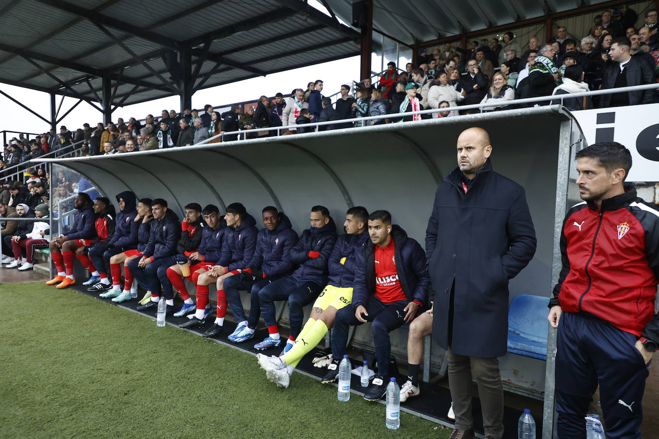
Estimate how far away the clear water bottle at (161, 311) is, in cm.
490.6
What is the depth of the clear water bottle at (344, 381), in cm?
313.5
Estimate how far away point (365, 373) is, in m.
3.39
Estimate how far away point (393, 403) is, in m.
2.75
